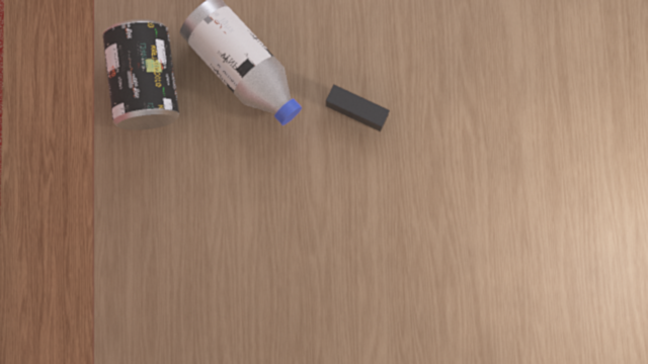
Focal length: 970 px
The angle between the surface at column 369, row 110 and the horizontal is 0 deg.
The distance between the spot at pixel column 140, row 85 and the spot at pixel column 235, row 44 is 114 mm.
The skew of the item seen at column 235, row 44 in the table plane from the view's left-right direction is 48 deg.
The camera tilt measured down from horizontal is 80 deg.
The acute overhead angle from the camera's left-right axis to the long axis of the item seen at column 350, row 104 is 26 deg.
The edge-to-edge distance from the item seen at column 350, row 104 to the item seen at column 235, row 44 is 28 mm.
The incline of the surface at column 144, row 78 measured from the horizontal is 13 deg.
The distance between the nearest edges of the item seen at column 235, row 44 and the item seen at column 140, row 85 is 13 mm.
